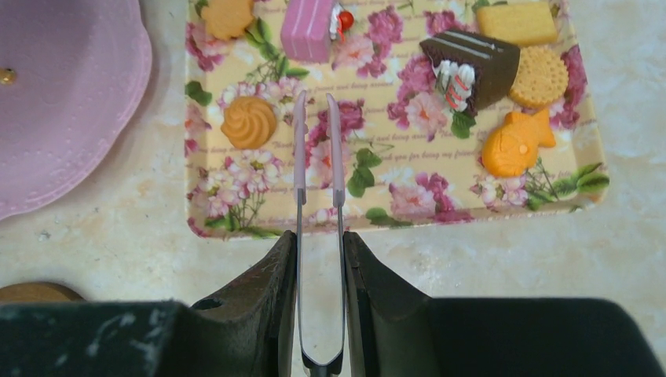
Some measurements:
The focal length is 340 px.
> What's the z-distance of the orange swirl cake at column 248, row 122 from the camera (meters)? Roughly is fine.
0.25 meters
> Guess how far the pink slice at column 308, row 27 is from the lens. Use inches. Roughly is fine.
10 inches
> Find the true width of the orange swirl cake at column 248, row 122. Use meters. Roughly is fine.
0.04 meters
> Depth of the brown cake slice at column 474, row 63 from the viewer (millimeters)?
215 millimeters
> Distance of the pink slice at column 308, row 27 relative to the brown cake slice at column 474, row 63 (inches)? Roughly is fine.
5 inches
